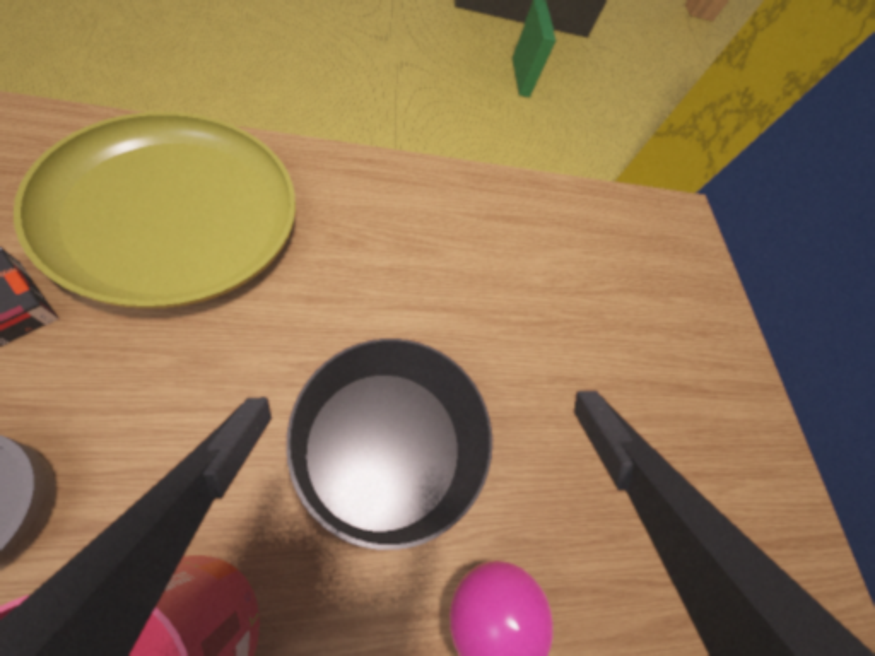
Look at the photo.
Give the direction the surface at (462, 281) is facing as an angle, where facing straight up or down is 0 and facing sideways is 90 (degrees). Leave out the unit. 0
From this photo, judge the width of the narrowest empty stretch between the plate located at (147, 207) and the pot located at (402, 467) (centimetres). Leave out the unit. 9.6
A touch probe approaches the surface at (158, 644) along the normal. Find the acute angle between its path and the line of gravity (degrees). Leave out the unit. 0
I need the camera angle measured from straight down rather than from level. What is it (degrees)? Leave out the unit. 28
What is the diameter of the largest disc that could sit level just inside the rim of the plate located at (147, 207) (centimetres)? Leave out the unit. 17.1
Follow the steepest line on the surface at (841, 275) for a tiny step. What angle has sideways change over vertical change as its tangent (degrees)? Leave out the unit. 0
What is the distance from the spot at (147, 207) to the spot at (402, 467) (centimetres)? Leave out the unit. 27.2
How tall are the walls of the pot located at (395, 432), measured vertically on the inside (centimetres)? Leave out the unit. 5.3
